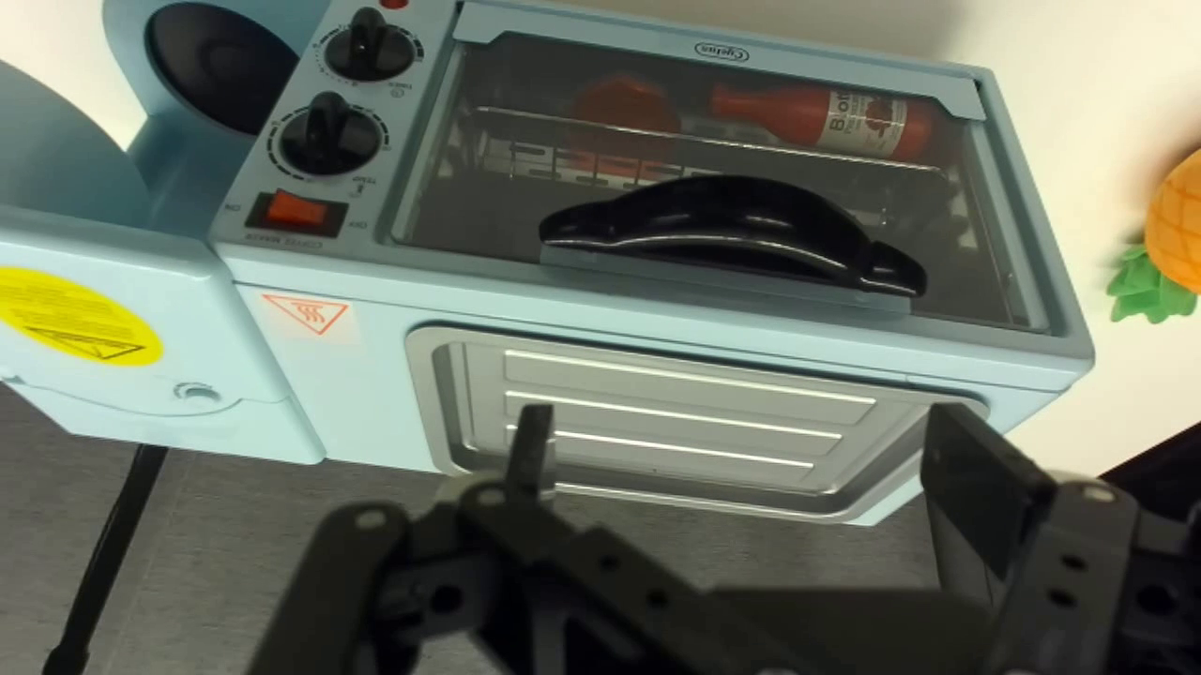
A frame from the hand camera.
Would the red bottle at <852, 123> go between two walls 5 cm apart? Yep
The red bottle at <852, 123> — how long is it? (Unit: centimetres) Approx. 10.1 cm
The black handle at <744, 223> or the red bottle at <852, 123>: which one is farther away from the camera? The red bottle
